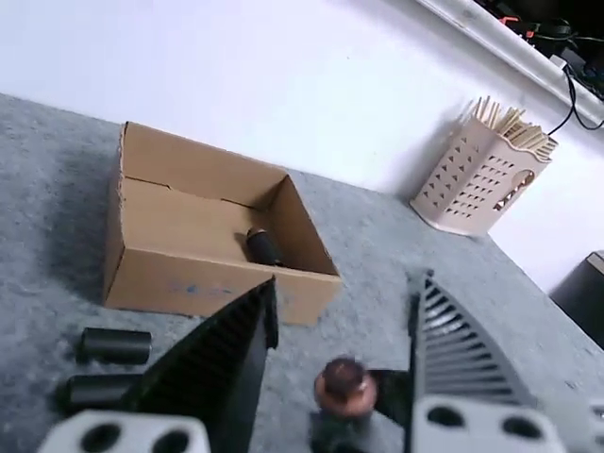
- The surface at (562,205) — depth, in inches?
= 35.4
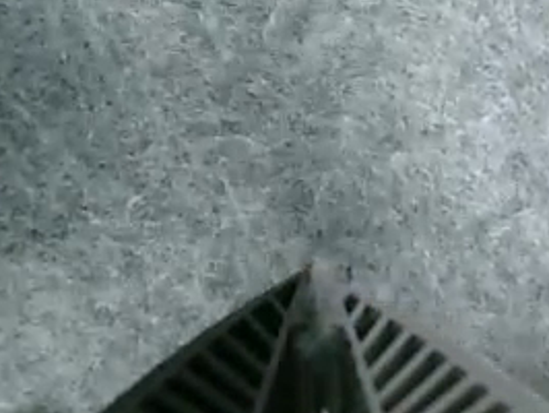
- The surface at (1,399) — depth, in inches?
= 6.7
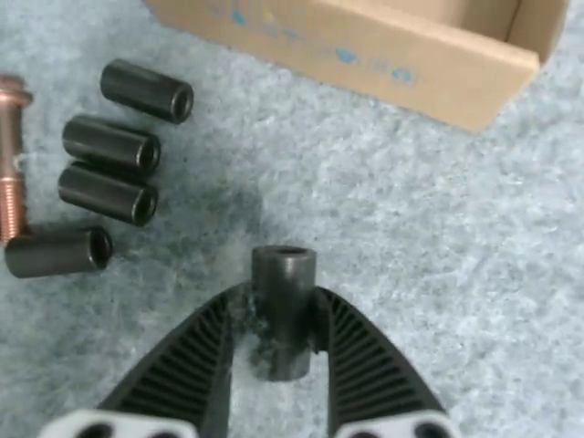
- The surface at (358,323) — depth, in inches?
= 4.3
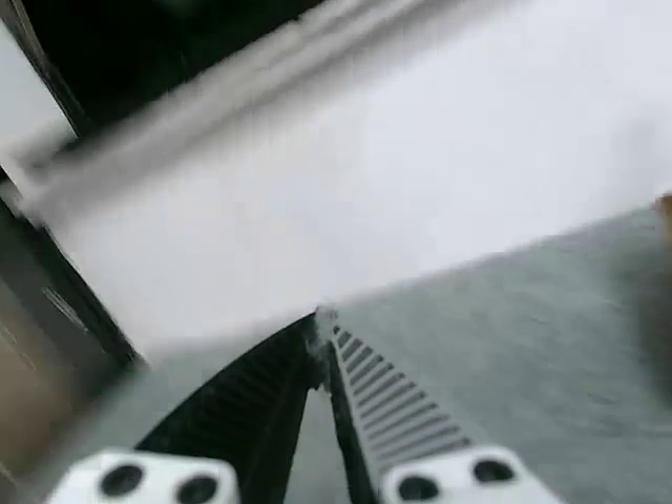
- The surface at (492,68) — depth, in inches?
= 15.8
